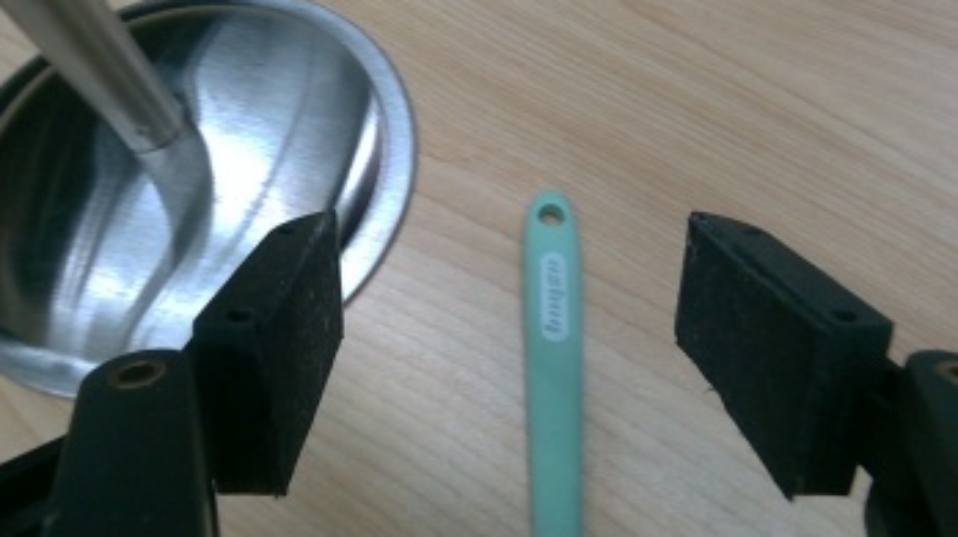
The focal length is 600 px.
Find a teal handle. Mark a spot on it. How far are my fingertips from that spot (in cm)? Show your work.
Where the fingertips would meet: pixel (508, 260), depth ~ 11.2 cm
Teal handle: pixel (554, 285), depth ~ 16.0 cm
Ahead = object depth - fingertip depth = 16.0 - 11.2 = 4.8 cm
Right of the fingertips ~ 1.6 cm
Down from the fingertips ~ 1.0 cm
Total distance = sqrt(ahead**2 + right**2 + down**2) = sqrt(4.8**2 + 1.6**2 + 1.0**2) = 5.2 cm
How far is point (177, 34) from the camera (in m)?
0.211
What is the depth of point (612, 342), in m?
0.157
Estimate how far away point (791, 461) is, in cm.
7.4
